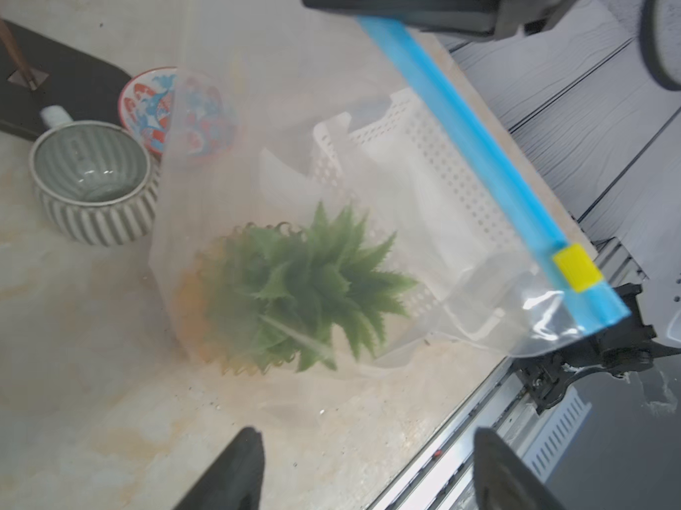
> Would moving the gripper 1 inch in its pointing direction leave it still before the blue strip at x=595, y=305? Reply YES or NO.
YES
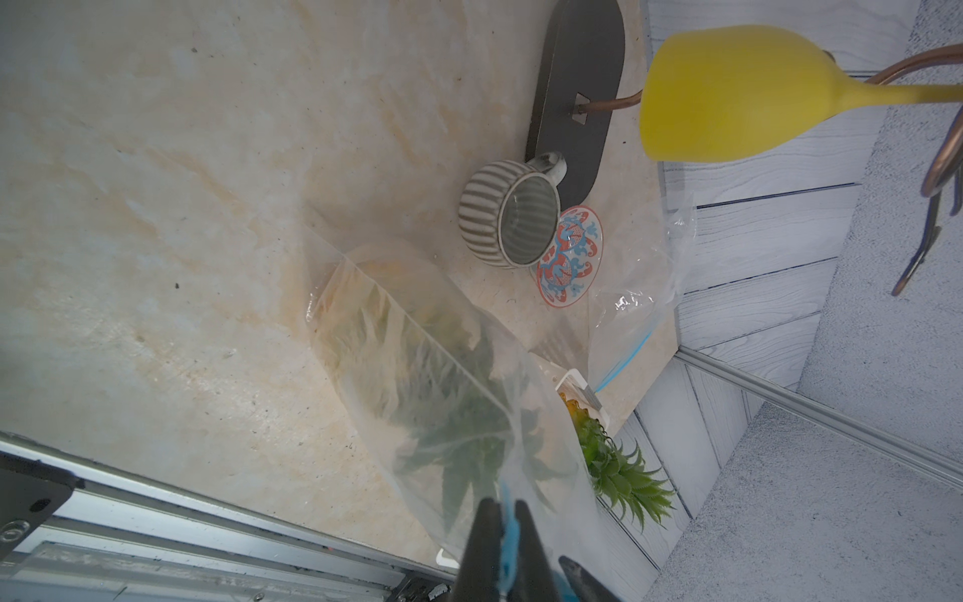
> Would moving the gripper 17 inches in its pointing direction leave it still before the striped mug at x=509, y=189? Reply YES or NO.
NO
